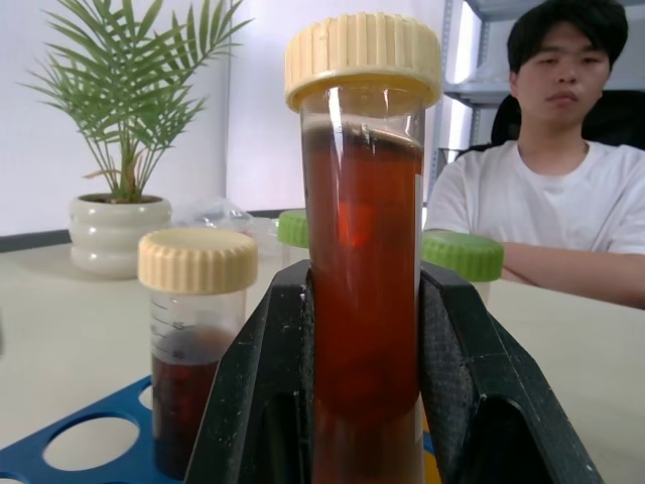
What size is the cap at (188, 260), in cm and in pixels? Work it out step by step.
Physical size ≈ 3.3 cm
Opposite edges: (139, 260), (257, 260)
Apparent size = 257 − 139 = 118 px
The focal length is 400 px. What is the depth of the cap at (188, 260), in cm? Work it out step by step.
Depth = focal length × physical size ÷ apparent size = 400 × 3.3 ÷ 118 = 11.2 cm
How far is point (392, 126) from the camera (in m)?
0.074
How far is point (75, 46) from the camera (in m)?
0.344
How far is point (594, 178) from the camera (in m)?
0.747
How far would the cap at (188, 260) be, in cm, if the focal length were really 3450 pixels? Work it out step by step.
Depth = focal length × physical size ÷ apparent size = 3450 × 3.3 ÷ 118 = 96.5 cm
